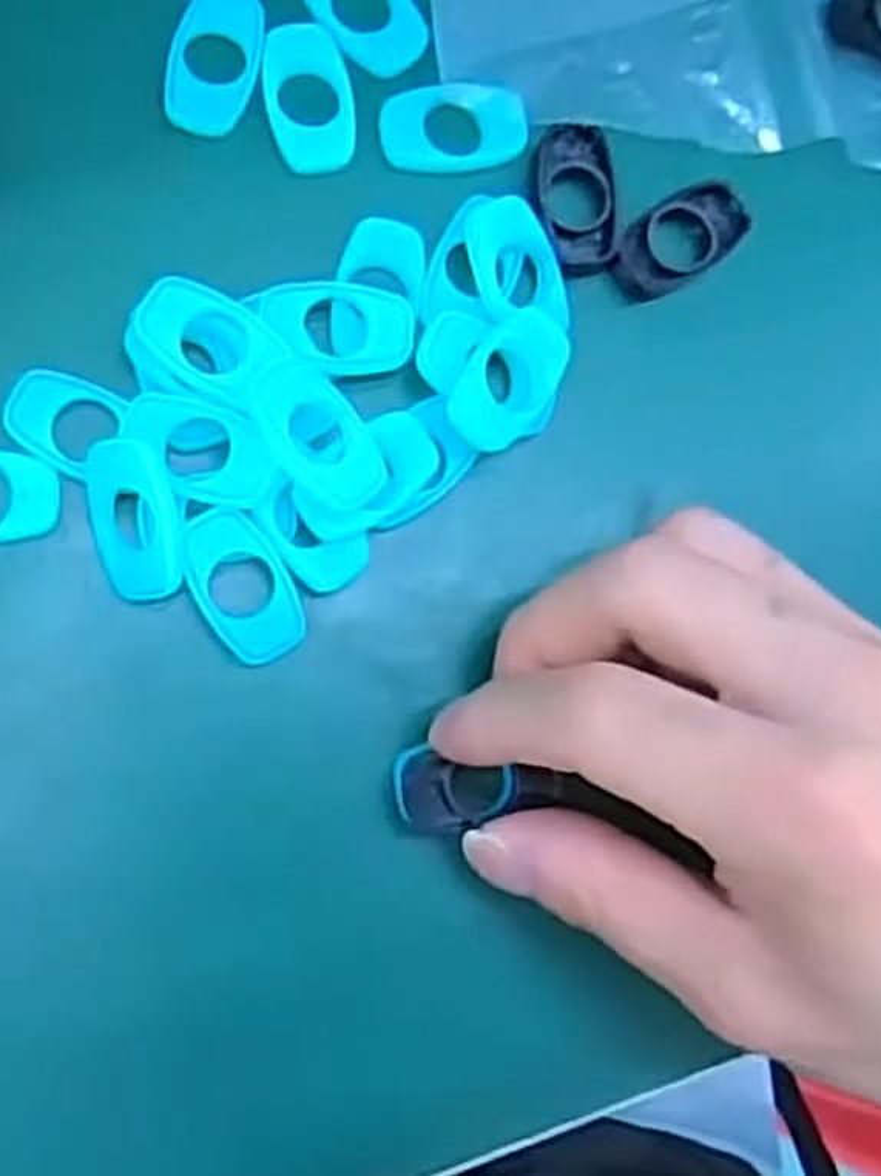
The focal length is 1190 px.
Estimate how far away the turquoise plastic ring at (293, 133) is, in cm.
25.8
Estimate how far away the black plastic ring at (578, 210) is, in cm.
26.0
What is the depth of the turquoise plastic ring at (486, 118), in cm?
26.0
